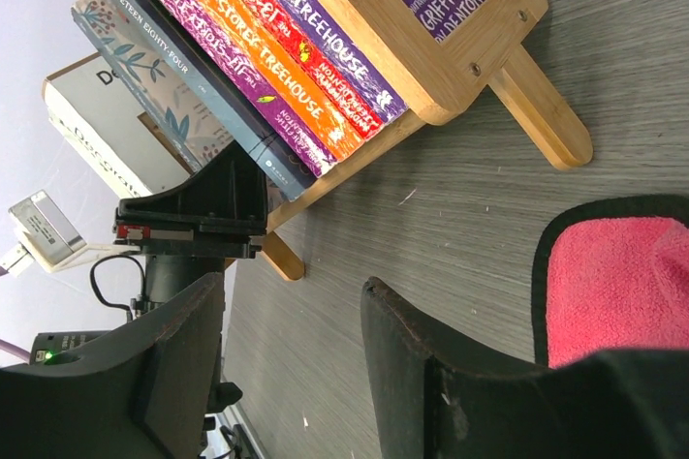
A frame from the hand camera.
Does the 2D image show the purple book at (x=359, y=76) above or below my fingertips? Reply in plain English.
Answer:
The purple book at (x=359, y=76) appears above the fingertips in the 2D image.
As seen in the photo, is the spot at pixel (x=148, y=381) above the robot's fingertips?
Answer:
No.
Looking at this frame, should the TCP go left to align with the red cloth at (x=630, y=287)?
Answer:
No.
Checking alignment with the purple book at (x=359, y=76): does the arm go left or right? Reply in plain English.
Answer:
That's right.
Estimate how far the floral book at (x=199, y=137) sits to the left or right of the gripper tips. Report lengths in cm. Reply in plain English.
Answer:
It comes to 7.0 centimeters to the left.
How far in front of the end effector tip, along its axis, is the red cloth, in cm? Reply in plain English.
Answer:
2.5 centimeters.
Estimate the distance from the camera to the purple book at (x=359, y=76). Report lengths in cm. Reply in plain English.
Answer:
Close to 19.1 centimeters.
